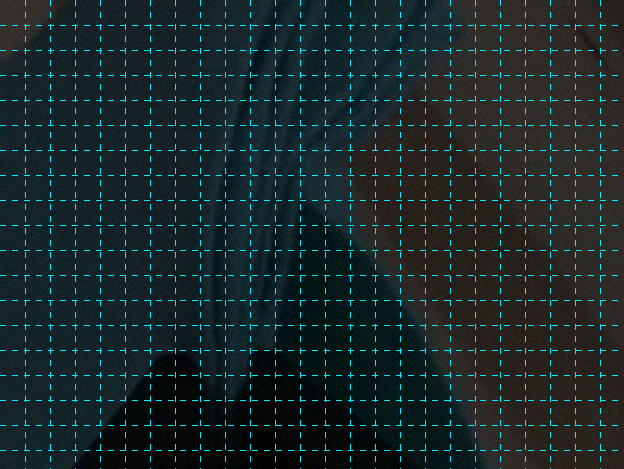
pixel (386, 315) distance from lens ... 13.0 cm
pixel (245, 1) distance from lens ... 10.1 cm
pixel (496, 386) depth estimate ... 25.0 cm
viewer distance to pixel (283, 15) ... 10.3 cm
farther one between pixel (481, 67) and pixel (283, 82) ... Pixel (481, 67)
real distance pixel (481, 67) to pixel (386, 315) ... 13.8 cm
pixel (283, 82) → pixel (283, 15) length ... 0.7 cm
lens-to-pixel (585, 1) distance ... 25.1 cm
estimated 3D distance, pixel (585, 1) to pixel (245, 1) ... 17.0 cm
